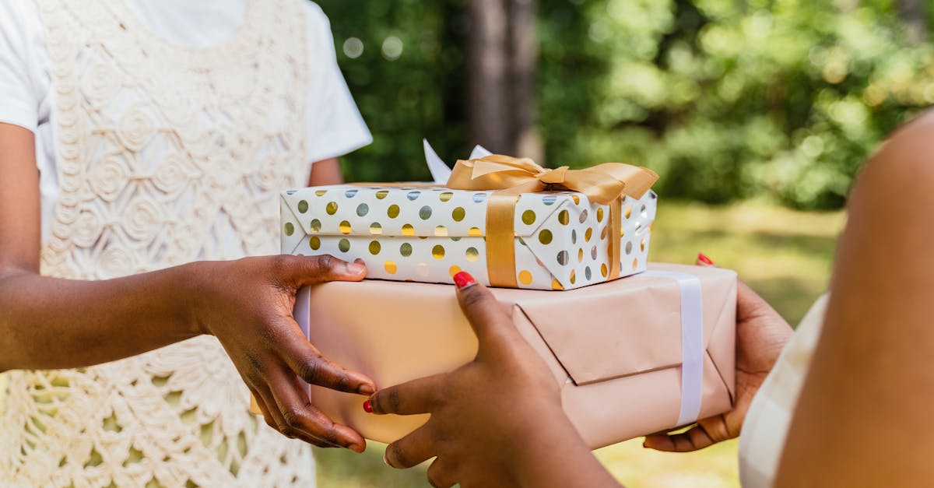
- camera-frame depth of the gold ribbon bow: 33.4 inches
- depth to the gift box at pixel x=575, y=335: 31.0 inches
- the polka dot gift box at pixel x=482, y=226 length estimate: 9.1 inches
